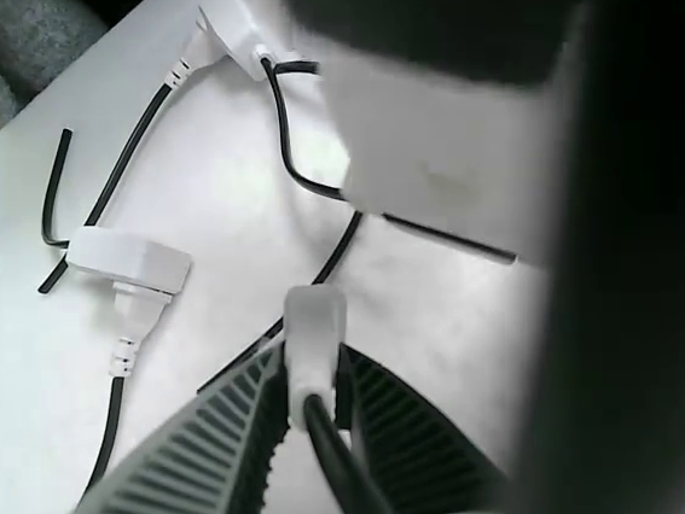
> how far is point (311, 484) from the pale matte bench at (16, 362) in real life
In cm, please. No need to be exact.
~14 cm
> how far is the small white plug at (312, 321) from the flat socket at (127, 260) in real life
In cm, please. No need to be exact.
~11 cm
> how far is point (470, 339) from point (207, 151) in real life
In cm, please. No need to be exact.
~13 cm
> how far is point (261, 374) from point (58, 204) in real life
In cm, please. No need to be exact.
~19 cm
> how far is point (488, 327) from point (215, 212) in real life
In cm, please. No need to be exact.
~11 cm
